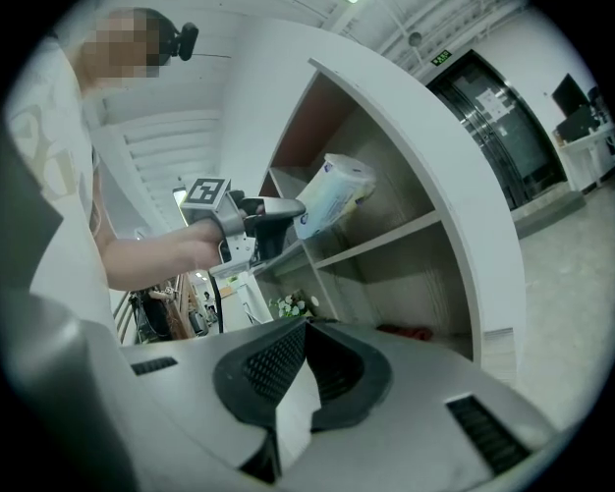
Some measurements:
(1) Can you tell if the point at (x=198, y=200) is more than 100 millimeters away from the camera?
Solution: yep
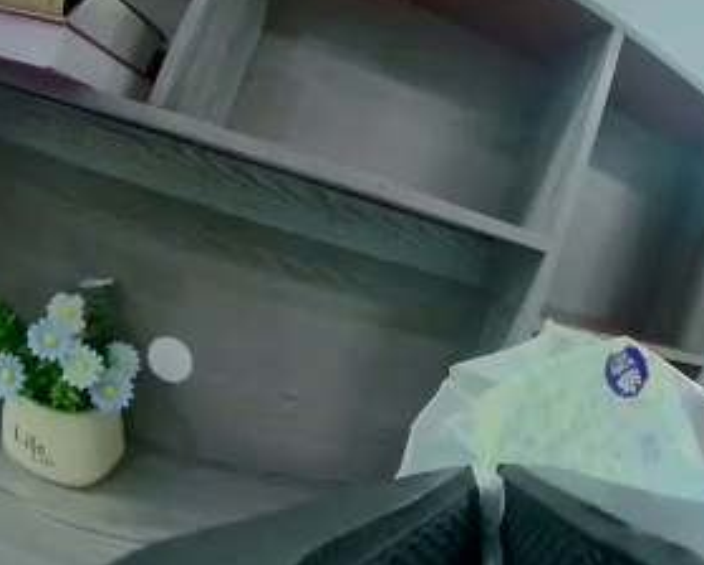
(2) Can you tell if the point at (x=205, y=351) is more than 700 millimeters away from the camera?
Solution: nope
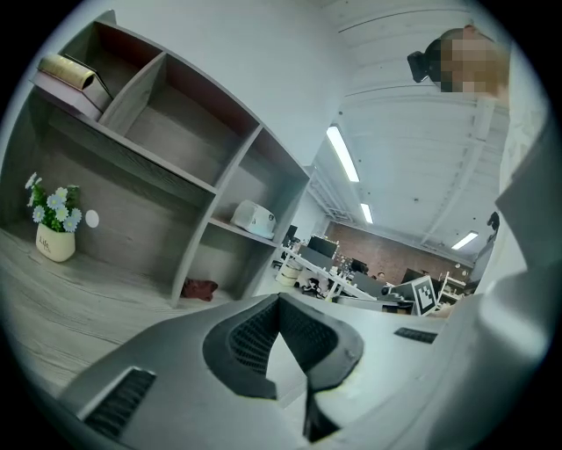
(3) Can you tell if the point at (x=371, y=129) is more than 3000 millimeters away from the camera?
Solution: nope
